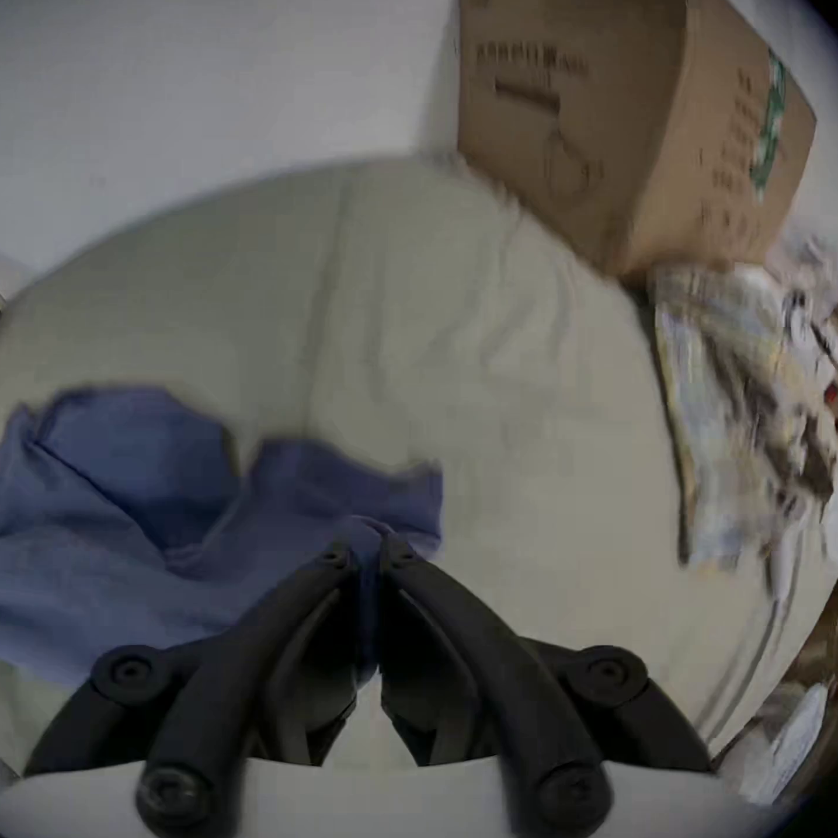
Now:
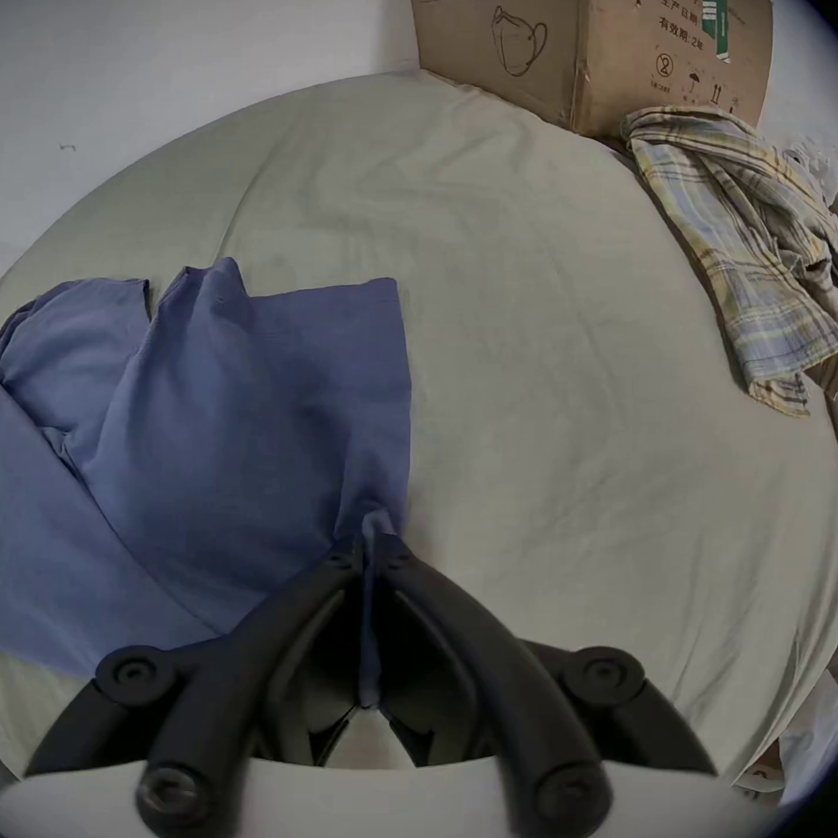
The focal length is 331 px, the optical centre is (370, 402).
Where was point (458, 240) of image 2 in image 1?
[499, 460]
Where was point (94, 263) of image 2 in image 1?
[139, 360]
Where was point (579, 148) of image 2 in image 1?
[608, 317]
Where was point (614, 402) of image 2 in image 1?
[581, 604]
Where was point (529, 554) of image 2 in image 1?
hidden
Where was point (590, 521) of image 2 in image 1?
hidden
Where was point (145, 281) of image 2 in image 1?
[221, 427]
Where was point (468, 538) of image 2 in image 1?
hidden
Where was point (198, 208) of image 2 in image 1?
[256, 339]
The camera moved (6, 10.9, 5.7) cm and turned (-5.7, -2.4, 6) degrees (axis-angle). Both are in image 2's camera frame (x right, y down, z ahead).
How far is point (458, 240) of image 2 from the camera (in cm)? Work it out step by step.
Match in image 1: (499, 460)
Lens distortion: too large to triangulate
Depth by eye ≈ 18.4 cm
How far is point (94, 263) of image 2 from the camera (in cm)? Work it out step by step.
Match in image 1: (139, 360)
Lens distortion: too large to triangulate
Depth by eye ≈ 28.1 cm
